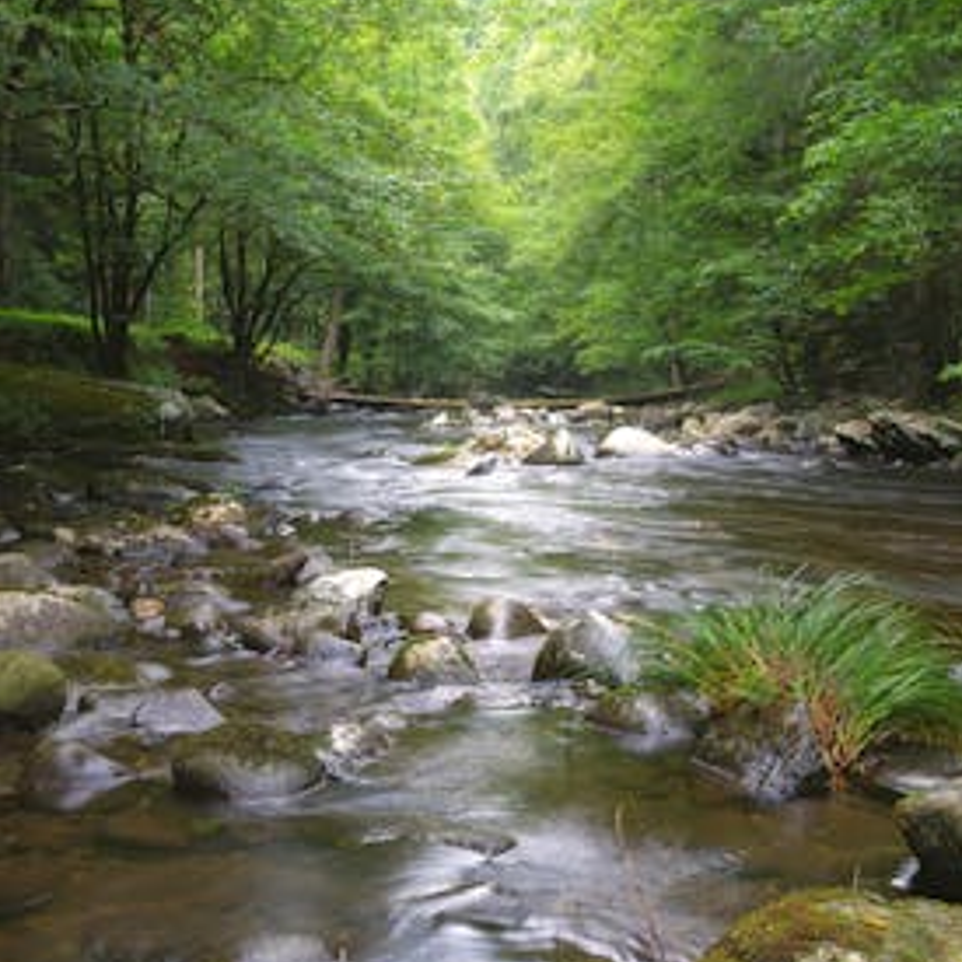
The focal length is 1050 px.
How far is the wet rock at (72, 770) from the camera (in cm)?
352.7
